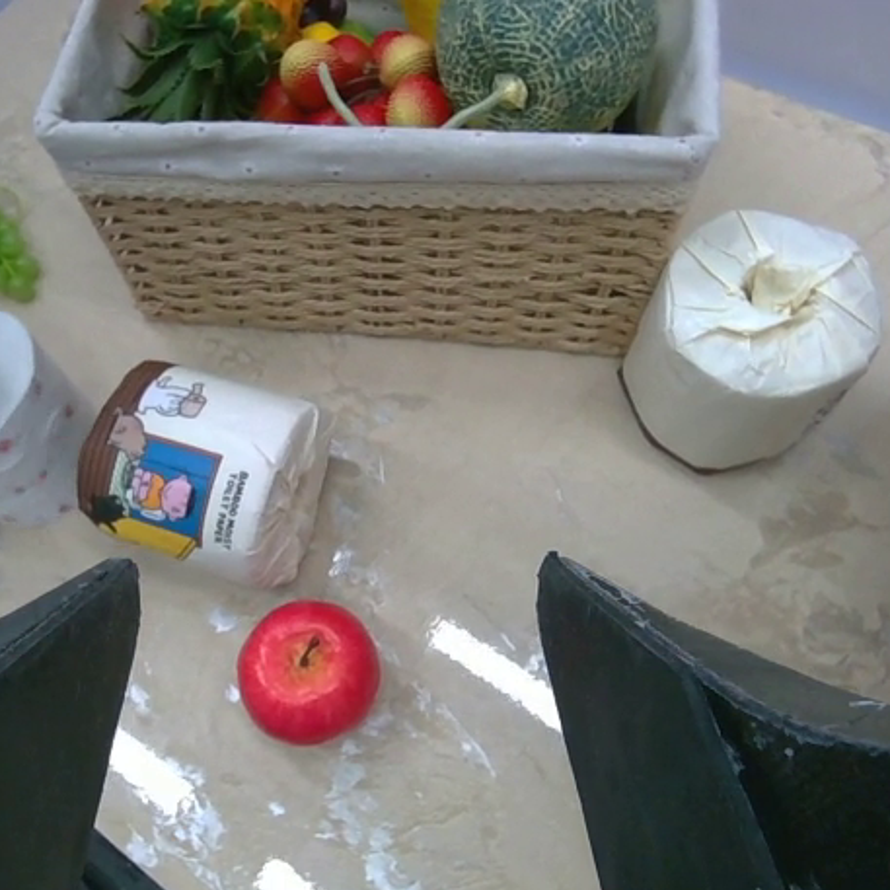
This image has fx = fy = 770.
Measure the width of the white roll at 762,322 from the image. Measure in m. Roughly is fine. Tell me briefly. Something like 0.11 meters.
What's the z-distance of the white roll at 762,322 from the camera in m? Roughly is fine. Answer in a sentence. I'd estimate 0.38 meters.
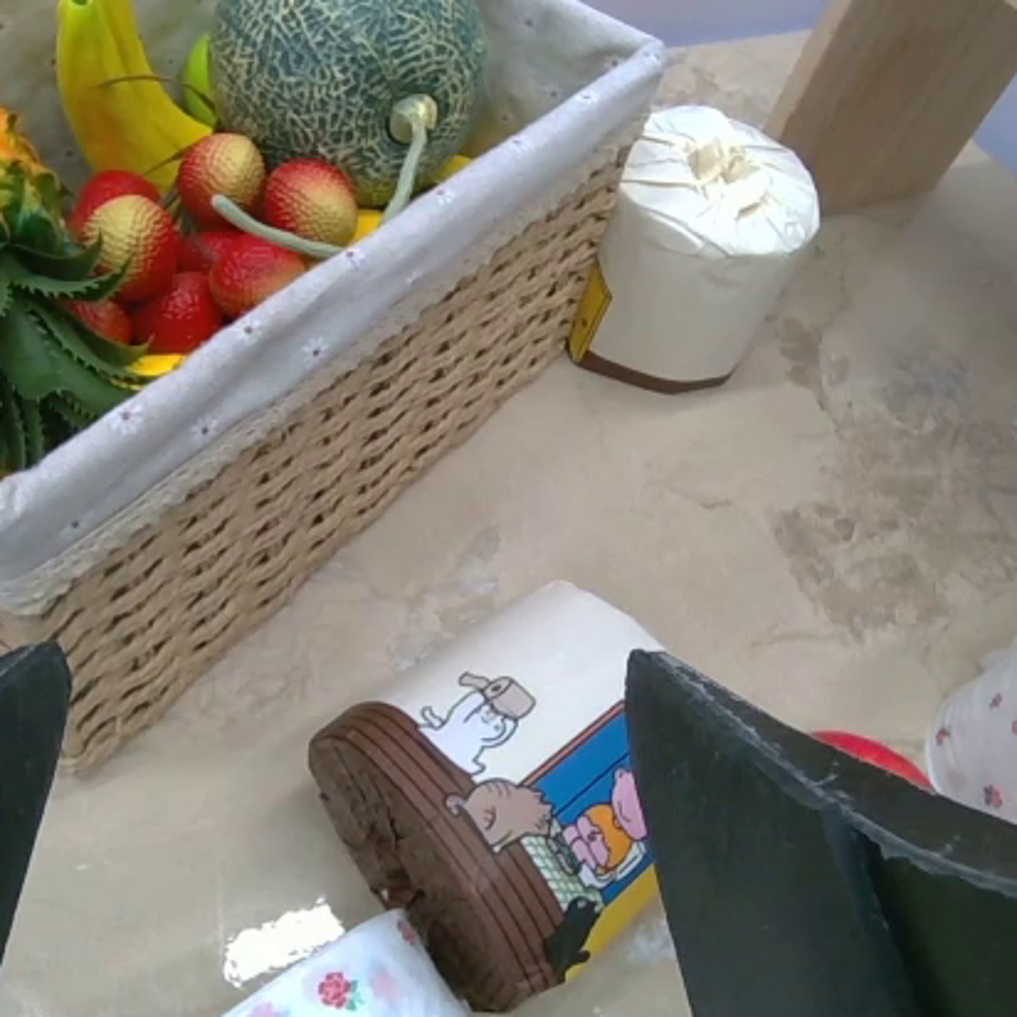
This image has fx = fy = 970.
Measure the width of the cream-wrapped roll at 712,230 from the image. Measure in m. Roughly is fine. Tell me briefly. Something like 0.09 meters.
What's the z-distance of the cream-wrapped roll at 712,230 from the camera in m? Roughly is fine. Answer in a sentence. I'd estimate 0.45 meters.
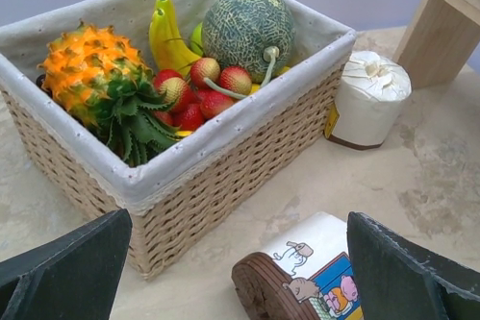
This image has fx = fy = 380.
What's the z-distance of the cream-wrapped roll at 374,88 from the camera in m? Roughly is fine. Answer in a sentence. I'd estimate 0.51 meters.
